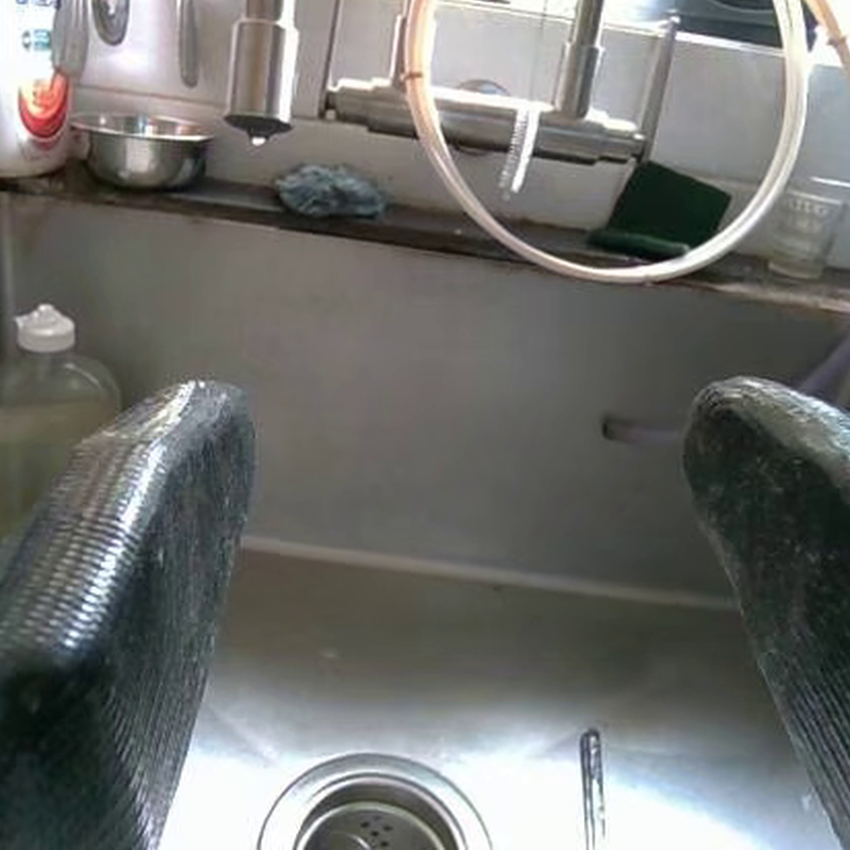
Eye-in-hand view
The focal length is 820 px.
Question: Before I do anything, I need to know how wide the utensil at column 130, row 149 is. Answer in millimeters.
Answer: 69 mm wide.

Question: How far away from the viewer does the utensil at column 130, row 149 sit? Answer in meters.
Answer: The utensil at column 130, row 149 sits about 0.470 m away.

